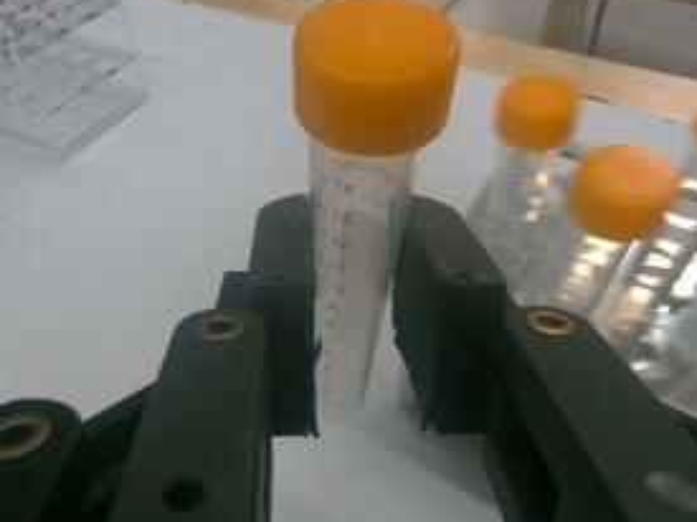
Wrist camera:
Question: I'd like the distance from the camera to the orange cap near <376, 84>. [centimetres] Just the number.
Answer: 5.6

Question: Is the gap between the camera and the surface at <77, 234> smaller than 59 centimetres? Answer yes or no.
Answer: Yes.

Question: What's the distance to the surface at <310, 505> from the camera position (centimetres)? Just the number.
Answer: 19.8

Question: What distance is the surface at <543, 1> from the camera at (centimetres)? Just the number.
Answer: 210.0

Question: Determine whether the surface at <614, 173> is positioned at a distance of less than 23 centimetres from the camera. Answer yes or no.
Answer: Yes.

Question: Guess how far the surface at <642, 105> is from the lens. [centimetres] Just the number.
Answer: 40.9

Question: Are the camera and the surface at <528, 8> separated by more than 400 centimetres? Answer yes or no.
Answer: No.

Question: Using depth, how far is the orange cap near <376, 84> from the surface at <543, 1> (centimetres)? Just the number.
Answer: 237.5

